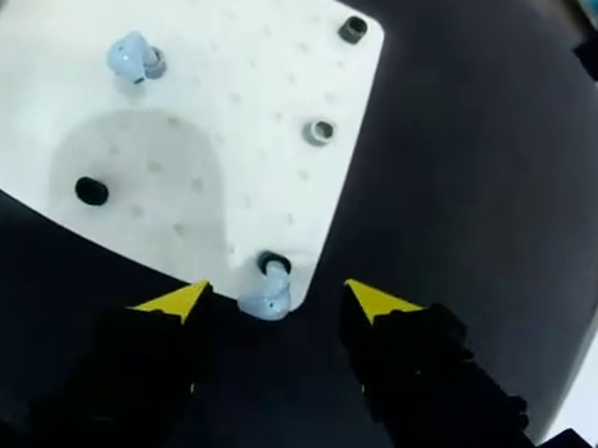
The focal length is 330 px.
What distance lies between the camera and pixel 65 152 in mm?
110

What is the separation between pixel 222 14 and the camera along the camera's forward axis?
12.7 centimetres

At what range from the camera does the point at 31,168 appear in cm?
10.6

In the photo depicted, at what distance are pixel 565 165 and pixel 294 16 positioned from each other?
0.254 metres

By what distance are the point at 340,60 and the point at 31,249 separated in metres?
0.175

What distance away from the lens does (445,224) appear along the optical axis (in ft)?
0.557

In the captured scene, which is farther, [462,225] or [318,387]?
[462,225]

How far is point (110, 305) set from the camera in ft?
0.402

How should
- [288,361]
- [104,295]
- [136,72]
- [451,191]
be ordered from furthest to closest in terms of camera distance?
[451,191] → [288,361] → [104,295] → [136,72]

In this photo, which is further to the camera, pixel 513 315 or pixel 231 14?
pixel 513 315

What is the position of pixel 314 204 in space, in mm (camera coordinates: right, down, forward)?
(7, -9, 142)

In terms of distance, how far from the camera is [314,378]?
15.0cm

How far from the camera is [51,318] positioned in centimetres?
11.3

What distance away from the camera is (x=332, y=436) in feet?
0.508

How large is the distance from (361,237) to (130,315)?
108mm

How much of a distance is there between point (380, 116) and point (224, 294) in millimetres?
114

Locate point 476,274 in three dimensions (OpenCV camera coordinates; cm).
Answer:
(10.9, 3.5, 17.8)

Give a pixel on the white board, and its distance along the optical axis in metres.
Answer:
[219,104], 0.129 metres
